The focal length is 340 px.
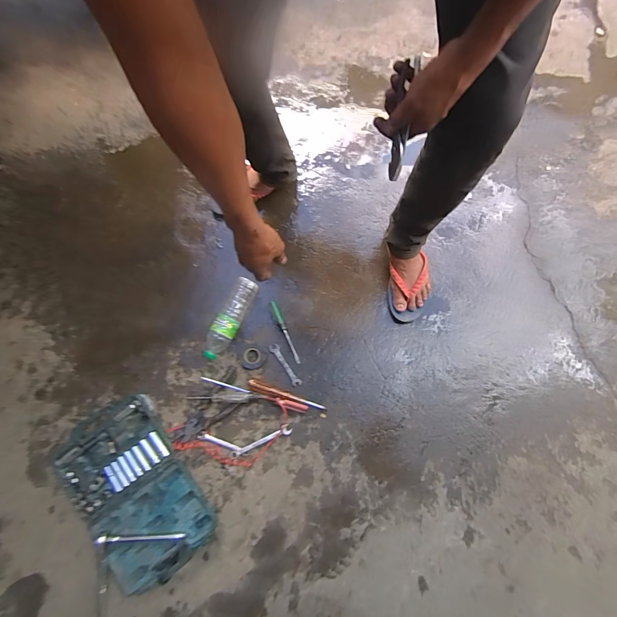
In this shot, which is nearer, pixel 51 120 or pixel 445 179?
pixel 445 179

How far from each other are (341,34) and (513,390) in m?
1.188

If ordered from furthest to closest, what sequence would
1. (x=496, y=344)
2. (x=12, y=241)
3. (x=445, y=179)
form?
(x=12, y=241), (x=496, y=344), (x=445, y=179)

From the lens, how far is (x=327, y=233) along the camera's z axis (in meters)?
0.950

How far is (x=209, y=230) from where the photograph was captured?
955mm

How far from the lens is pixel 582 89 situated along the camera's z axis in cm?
105.2

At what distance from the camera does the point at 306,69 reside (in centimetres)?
108.6

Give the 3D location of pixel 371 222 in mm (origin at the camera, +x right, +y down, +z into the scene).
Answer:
(176, -242, 957)

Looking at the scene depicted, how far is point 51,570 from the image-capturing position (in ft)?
2.444

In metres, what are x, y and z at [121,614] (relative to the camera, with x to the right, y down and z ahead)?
(-0.395, 0.648, 0.721)

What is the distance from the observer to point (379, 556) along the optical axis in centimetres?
76.0

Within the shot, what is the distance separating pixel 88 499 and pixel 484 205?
122.2cm

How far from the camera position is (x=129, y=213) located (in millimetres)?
977

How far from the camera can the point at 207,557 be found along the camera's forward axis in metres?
0.758

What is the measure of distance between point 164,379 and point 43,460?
1.040 ft

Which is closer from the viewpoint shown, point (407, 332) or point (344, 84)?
point (407, 332)

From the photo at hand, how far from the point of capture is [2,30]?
3.627 feet

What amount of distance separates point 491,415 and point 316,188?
2.475ft

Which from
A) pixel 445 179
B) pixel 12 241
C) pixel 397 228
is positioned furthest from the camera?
pixel 12 241

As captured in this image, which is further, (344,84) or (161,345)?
(344,84)

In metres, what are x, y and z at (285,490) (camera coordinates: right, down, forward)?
(-0.053, 0.425, 0.797)

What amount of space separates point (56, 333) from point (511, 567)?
1210 mm

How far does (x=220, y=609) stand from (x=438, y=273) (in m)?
0.937
